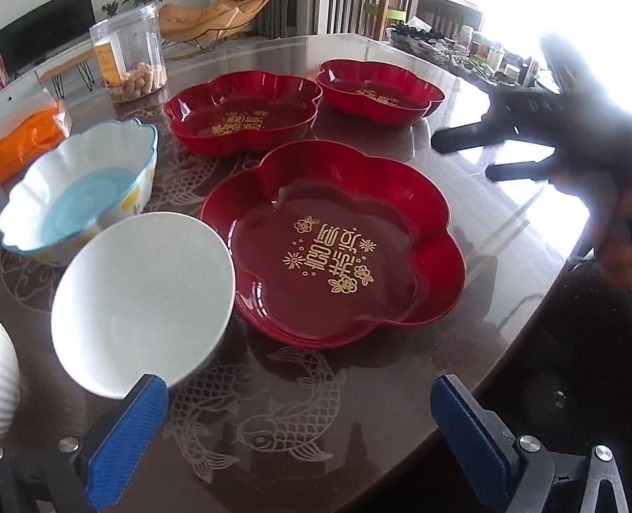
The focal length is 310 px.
closest to cam between the table at (344,446) and the jar at (132,57)? Answer in a sentence.

Out of the table at (344,446) and the jar at (132,57), closest to the camera is the table.

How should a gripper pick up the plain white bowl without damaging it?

Grip it gently by the rim and lift slowly, in case it is breakable.

Compare the depth of the spot at pixel (460,355) and the spot at pixel (226,65); which is closer to the camera? Answer in a sentence.

Of the spot at pixel (460,355) and the spot at pixel (226,65), the lower depth value goes to the spot at pixel (460,355).

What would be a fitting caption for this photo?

Festive dishes and bowls on a glossy table

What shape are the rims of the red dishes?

They are scalloped, like a flower with rounded petals.

Which lies at a shorter distance from the camera: the plain white bowl at (142,299) or the spot at pixel (472,185)? Answer in a sentence.

Of the plain white bowl at (142,299) and the spot at pixel (472,185), the camera is closer to the plain white bowl at (142,299).

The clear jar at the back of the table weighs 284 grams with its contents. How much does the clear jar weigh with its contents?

It weighs 284 grams.

